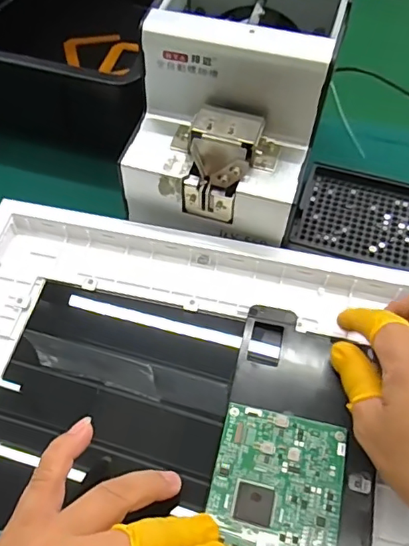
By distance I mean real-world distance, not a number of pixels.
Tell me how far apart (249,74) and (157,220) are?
0.125m

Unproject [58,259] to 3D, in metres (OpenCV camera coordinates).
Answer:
(-0.109, -0.010, 0.382)

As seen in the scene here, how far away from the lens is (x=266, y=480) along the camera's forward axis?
0.290 meters

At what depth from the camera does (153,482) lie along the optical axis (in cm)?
26.1

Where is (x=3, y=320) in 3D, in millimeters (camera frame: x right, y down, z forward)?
(-140, 33, 354)

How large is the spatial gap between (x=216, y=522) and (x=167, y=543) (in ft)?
0.172

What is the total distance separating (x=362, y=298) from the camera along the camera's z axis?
1.219ft

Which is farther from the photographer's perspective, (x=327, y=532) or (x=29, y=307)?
(x=29, y=307)

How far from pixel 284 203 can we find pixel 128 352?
25.62 inches

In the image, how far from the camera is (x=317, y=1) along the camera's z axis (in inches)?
14.92

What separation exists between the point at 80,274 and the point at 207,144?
0.128 meters

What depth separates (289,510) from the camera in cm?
28.0

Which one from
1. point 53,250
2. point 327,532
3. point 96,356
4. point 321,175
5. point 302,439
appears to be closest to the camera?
point 327,532

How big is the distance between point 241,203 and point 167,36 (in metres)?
0.117

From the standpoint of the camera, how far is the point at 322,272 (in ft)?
1.211

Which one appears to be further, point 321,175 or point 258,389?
point 321,175

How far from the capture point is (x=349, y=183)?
1.456 feet

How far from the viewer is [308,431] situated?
0.999 ft

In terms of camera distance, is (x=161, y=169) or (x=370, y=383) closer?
(x=370, y=383)

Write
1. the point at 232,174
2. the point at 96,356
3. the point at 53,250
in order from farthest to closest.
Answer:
the point at 96,356 > the point at 53,250 > the point at 232,174

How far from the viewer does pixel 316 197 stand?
0.437m

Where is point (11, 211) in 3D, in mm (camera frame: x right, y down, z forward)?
(-146, -47, 388)

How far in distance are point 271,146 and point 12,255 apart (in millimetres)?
206
